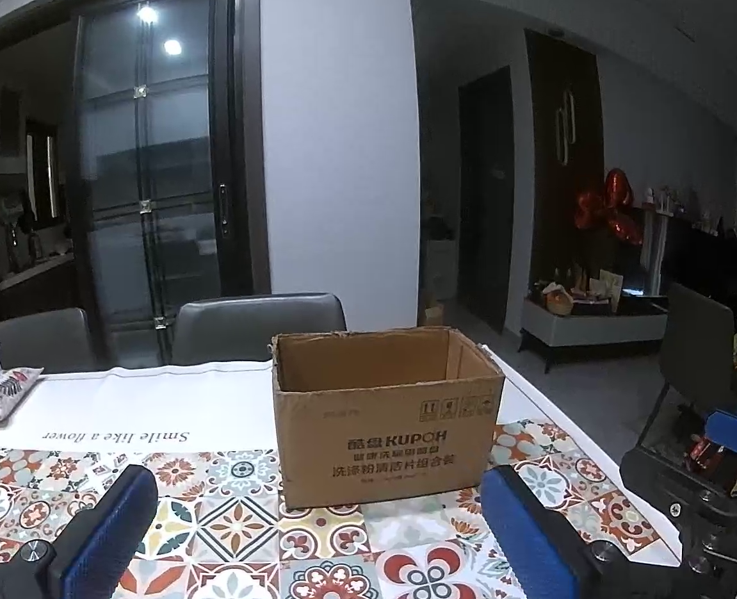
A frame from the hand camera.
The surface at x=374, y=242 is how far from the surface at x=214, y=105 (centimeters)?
85.2 centimeters

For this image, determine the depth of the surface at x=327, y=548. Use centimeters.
33.3 centimeters

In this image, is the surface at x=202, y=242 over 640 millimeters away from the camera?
Yes

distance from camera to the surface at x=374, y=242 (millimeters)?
1547 millimeters

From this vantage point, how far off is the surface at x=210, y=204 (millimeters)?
1470 millimeters

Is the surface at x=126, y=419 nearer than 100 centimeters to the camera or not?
Yes

